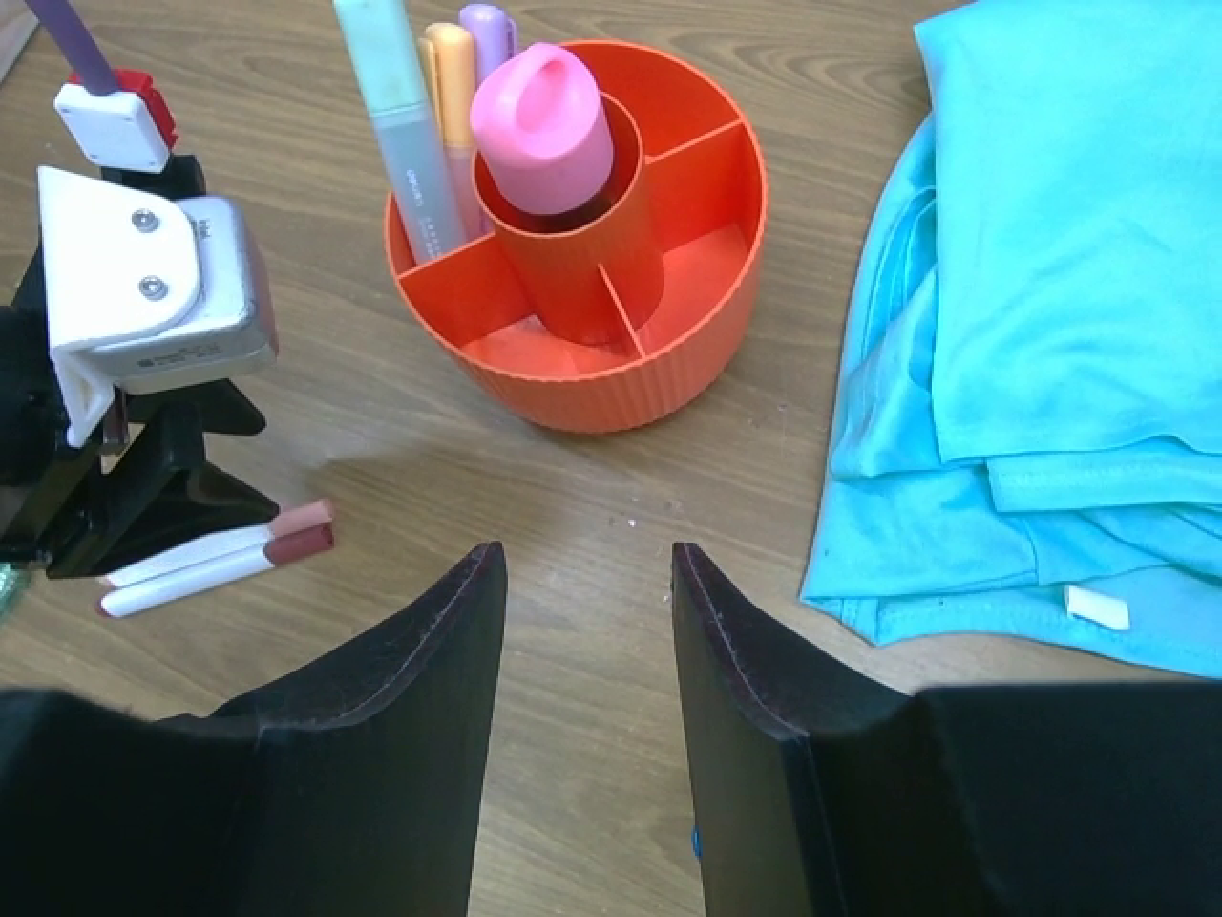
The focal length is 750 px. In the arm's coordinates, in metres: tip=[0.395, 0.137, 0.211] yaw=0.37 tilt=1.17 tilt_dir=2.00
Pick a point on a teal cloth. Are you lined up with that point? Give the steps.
Teal cloth: pixel (1024, 449)
Where the gripper would land if lowered vertically: (663, 635)
Error right in the image ≈ 0.155 m
Error up in the image ≈ 0.071 m
Image right, in the arm's axes = (cos(yaw), sin(yaw)) = (cos(0.37), sin(0.37)) = (0.932, 0.362)
Image up, in the arm's axes = (-sin(yaw), cos(yaw)) = (-0.362, 0.932)
Move = error right · image right + error up · image up = 0.155 · (0.932, 0.362) + 0.071 · (-0.362, 0.932) = (0.119, 0.122) m
Target = tip + move = (0.395, 0.137) + (0.119, 0.122) = (0.514, 0.259) m
Distance to move = √(0.119² + 0.122²) = 0.170 m
Lined up (within 0.02 m)? 0.170 ≥ 0.02, so no
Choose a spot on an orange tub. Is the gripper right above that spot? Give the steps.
Orange tub: pixel (600, 344)
Where the gripper would land if lowered vertically: (663, 635)
Error right in the image ≈ -0.023 m
Error up in the image ≈ 0.129 m
Image right, in the arm's axes = (cos(yaw), sin(yaw)) = (cos(0.37), sin(0.37)) = (0.932, 0.362)
Image up, in the arm's axes = (-sin(yaw), cos(yaw)) = (-0.362, 0.932)
Move = error right · image right + error up · image up = -0.023 · (0.932, 0.362) + 0.129 · (-0.362, 0.932) = (-0.068, 0.112) m
Target = tip + move = (0.395, 0.137) + (-0.068, 0.112) = (0.327, 0.249) m
Distance to move = √((-0.068)² + 0.112²) = 0.131 m
Lined up (within 0.02 m)? 0.131 ≥ 0.02, so no
